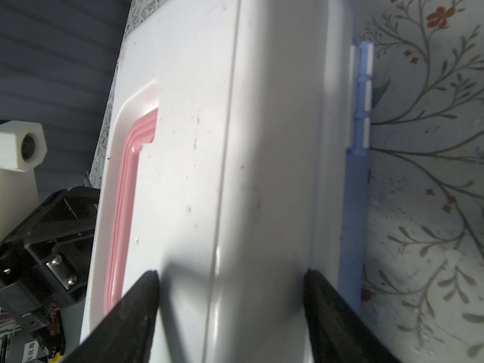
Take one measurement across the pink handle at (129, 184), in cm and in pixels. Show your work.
Real span ≈ 12.0 cm
Opposite edges: (104, 310), (144, 115)
Apparent span = √((144 − 104)² + (310 − 115)²) = 199 px
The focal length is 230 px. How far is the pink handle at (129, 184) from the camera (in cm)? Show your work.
Depth = focal length × real span ÷ apparent span = 230 × 12.0 ÷ 199 = 13.9 cm
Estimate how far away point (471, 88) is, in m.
0.128
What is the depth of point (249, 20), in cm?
7.5
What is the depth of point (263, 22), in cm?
7.6
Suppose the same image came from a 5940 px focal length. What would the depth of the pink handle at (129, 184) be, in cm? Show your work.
Depth = focal length × real span ÷ apparent span = 5940 × 12.0 ÷ 199 = 358.2 cm
